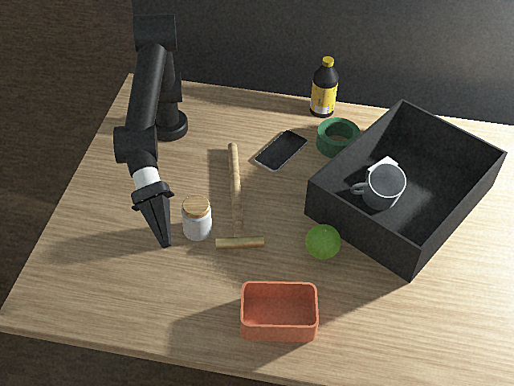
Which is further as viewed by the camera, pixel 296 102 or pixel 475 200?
pixel 296 102

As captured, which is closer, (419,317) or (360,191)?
(419,317)

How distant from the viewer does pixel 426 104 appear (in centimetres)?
188.7

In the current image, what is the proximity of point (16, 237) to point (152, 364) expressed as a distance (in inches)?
33.67

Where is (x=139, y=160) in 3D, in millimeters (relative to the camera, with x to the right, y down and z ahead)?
(-253, -70, 1322)

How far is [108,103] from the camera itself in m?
3.199

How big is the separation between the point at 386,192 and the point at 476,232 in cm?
23.0

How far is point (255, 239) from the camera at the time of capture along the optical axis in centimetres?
140.7

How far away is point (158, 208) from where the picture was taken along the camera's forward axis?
1.297 metres

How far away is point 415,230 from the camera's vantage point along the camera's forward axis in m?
1.467

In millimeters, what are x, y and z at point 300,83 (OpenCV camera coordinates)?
(136, -341, 1918)

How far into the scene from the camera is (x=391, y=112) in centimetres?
158.9

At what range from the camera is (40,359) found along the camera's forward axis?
2225 mm

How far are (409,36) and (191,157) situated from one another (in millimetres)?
702

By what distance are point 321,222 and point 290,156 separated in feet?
0.772

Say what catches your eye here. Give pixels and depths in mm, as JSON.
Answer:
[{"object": "jar", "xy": [197, 218], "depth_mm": 1370}, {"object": "mug", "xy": [383, 184], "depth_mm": 1525}]

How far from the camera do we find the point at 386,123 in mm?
1604

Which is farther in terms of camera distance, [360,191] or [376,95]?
[376,95]
